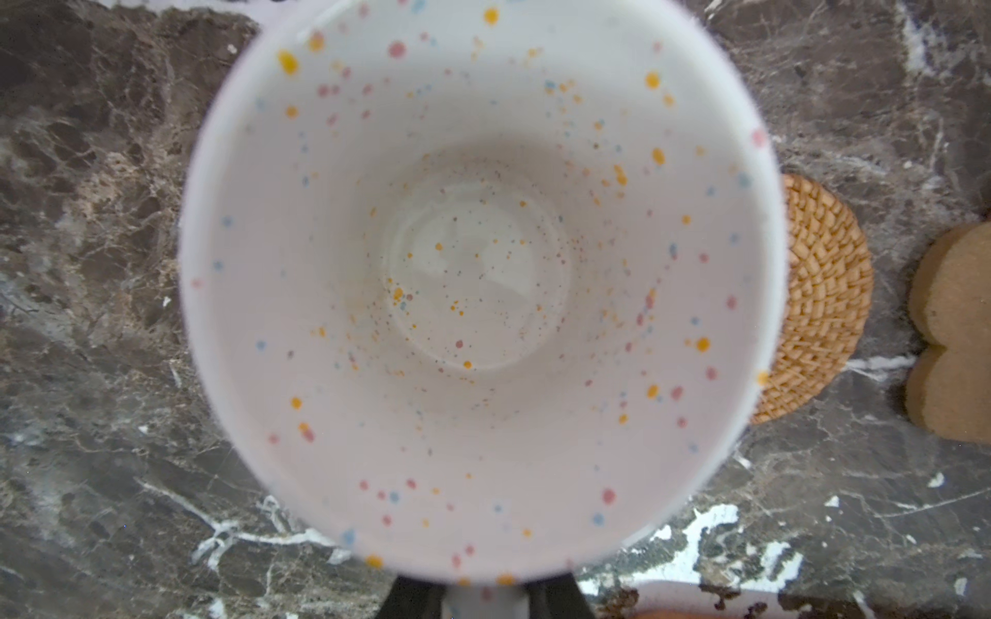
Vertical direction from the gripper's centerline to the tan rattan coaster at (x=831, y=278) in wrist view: up
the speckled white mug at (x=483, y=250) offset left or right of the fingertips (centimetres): 0.2 right
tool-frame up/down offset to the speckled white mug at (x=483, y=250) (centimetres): 4.6 up
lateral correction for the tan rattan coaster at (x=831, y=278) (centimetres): 15.3 right
